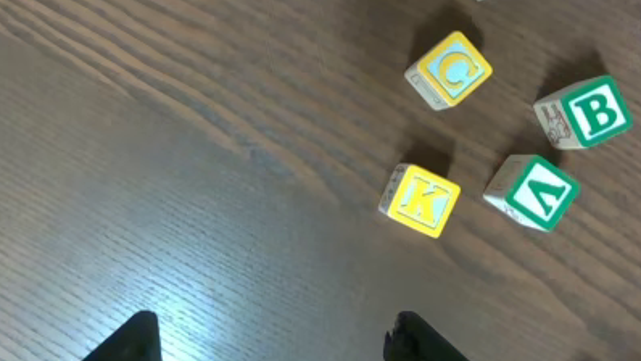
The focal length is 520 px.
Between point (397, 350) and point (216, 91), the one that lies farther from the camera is point (216, 91).
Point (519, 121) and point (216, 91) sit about 177 millimetres from each other.
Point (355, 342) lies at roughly 314 millimetres from the camera.
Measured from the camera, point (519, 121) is 314 millimetres away.
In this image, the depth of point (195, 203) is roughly 303 millimetres.
